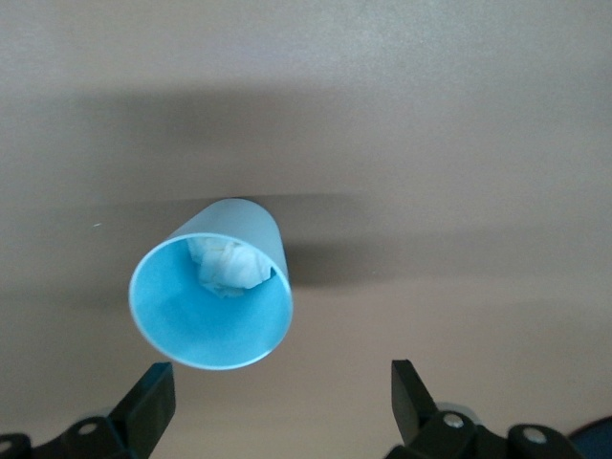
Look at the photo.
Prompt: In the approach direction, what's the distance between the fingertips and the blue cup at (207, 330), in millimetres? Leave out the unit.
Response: 42

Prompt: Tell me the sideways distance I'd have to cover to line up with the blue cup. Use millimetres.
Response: left by 45

